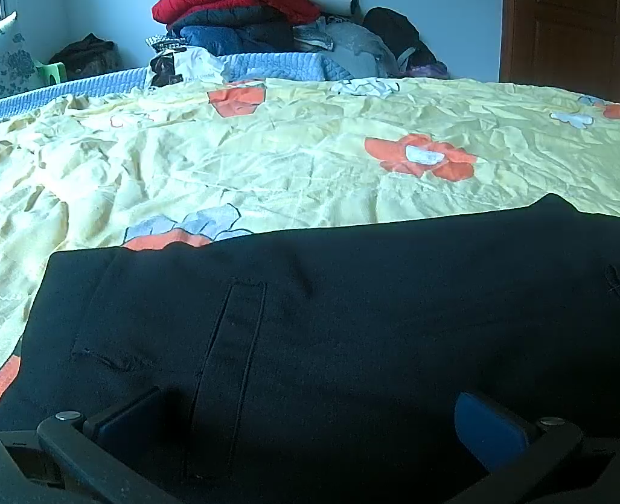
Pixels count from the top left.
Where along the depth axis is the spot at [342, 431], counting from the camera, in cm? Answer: 13.4
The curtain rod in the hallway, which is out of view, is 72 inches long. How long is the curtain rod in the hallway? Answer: The curtain rod in the hallway is 72 inches long.
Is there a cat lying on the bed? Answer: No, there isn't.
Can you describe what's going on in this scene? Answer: A dark garment is laid out on a bed with a flowered cover, with the two jaws of a gripper in front of it. Behind it, clothes and other fabric items are piled up near a pale blue wall. Part of a brown wooden door or cabinet shows at the upper right.
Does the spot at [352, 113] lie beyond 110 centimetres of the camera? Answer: no
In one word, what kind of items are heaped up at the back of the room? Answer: Clothes
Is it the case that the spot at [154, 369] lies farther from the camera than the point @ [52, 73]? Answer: no
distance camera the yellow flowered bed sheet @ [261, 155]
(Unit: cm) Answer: 38.6
